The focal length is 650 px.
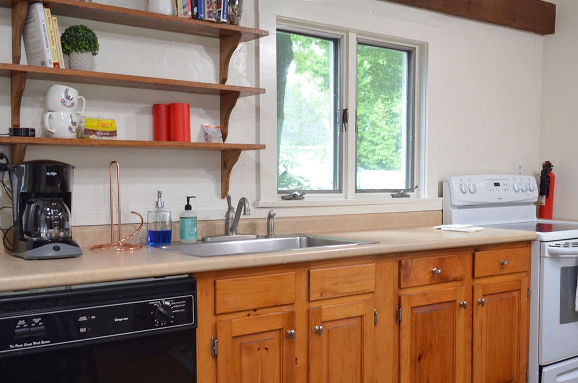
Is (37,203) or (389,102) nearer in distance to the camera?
(37,203)

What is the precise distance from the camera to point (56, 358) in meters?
1.80

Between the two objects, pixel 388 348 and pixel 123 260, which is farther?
pixel 388 348

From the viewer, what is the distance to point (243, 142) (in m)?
2.91

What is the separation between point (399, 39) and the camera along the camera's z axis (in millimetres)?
3488

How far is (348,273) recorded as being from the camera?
8.10 ft

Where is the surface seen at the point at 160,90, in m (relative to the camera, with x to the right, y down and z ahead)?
(-0.52, -0.41, 2.68)

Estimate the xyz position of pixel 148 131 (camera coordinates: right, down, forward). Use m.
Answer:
(-0.56, -0.24, 2.66)

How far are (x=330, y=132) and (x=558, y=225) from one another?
4.87ft

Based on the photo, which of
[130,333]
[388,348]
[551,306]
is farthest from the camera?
[551,306]

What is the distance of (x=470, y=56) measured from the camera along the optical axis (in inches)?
151

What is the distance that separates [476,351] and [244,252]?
1.15m

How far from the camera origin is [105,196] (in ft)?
8.37

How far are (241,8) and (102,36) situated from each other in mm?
552

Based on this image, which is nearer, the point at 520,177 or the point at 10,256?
the point at 10,256

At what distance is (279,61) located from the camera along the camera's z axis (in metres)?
3.16

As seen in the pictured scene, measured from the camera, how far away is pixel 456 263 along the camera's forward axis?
9.19 feet

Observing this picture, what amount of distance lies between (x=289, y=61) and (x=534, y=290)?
1.64 meters

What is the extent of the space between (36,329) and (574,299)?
8.37 feet

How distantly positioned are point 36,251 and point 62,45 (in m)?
0.75

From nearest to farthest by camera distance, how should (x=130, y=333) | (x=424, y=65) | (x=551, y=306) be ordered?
(x=130, y=333) < (x=551, y=306) < (x=424, y=65)

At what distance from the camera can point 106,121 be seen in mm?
2421

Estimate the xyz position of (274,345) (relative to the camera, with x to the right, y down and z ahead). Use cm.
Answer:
(-5, 55, 228)
